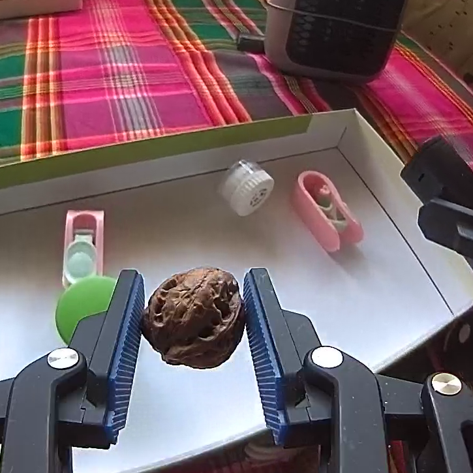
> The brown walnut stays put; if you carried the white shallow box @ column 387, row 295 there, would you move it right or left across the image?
left
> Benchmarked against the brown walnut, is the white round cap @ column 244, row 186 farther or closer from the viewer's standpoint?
farther
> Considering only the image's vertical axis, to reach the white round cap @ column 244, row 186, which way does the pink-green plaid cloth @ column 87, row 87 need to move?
down
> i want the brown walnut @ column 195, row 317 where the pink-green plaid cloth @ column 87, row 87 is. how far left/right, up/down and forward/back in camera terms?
left: 7.7 cm, up: 10.3 cm and forward: 18.6 cm
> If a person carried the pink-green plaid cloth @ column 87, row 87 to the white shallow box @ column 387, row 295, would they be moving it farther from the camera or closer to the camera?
closer
